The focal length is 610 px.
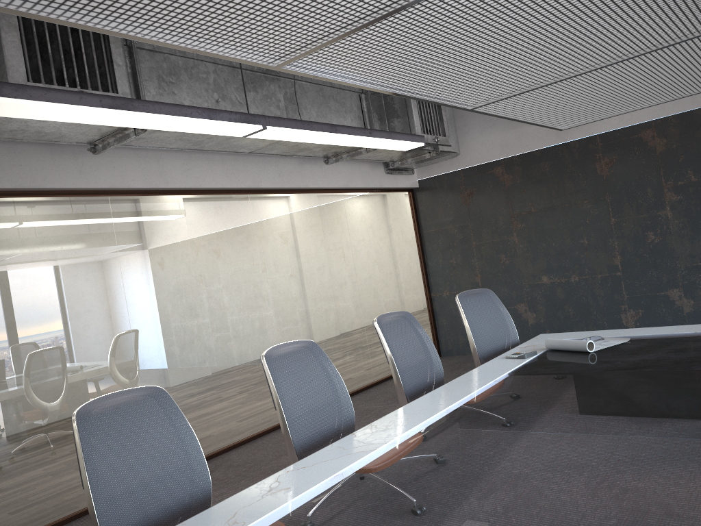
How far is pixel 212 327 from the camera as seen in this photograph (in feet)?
18.5

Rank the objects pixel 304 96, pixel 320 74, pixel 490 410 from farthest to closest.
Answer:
pixel 304 96 → pixel 490 410 → pixel 320 74

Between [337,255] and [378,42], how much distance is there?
4.99 meters

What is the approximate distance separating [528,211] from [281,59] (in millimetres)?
5977

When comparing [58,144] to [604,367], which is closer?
[604,367]

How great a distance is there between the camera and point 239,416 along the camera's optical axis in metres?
5.76

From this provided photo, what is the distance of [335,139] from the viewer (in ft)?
14.9

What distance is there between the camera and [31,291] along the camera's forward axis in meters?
4.42

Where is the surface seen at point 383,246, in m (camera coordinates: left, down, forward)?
(-0.44, -0.21, 7.98)

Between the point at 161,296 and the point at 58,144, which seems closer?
the point at 58,144

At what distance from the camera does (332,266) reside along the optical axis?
711 centimetres

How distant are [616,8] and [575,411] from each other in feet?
5.31

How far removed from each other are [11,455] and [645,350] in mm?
4163

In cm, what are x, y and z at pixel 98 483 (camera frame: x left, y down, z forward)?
(88, 77, 212)

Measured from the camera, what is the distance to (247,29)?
6.46 ft

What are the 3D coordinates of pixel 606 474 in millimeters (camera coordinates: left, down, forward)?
(-778, 645, 1847)

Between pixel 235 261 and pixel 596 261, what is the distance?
4.26 metres

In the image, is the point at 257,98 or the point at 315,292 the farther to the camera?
the point at 315,292

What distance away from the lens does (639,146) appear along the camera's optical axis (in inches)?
269

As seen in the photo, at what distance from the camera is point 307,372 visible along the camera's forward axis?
10.0ft

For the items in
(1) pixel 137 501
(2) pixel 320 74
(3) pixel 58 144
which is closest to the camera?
(1) pixel 137 501

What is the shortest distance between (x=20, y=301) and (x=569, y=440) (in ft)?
12.6

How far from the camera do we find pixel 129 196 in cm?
516
